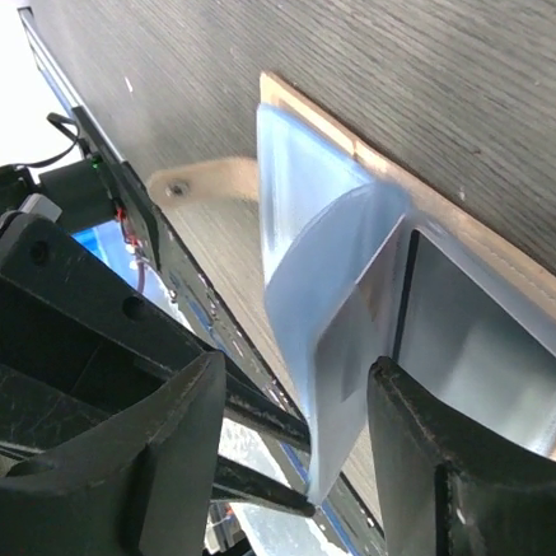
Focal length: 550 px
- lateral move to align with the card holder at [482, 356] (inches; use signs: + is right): 2.0
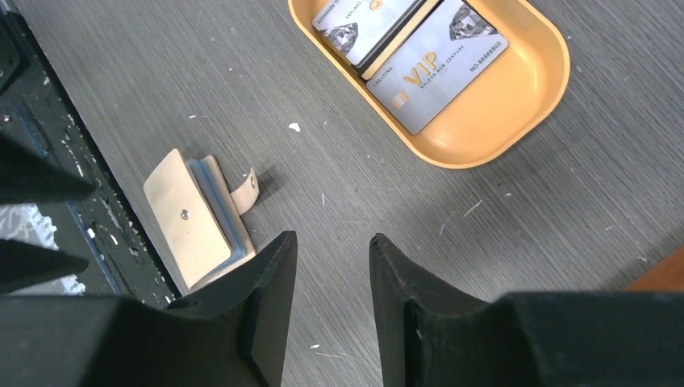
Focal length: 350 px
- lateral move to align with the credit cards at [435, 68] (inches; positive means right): 2.8
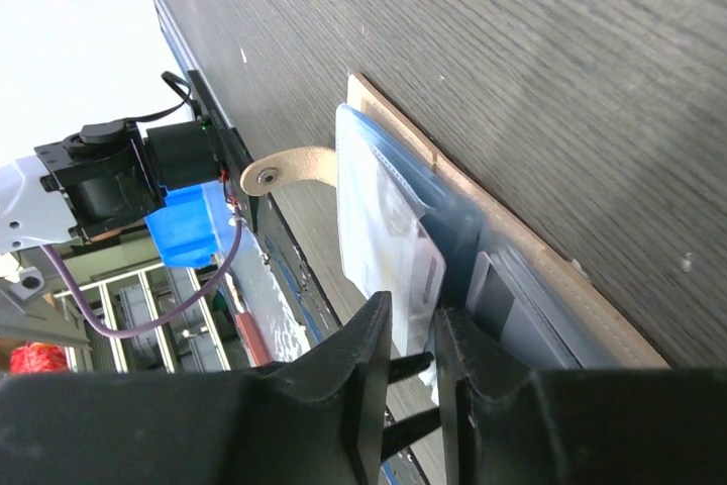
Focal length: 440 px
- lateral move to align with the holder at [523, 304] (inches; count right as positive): 1.1
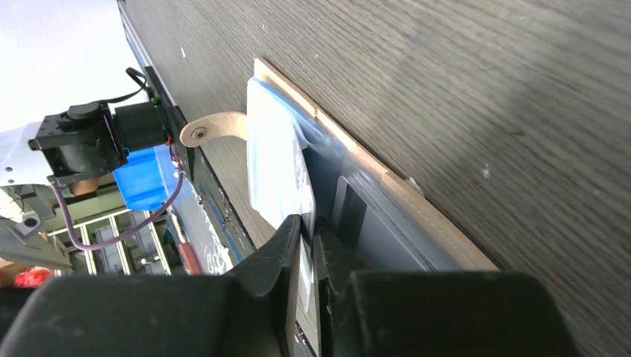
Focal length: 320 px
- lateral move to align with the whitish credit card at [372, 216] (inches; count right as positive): 1.0
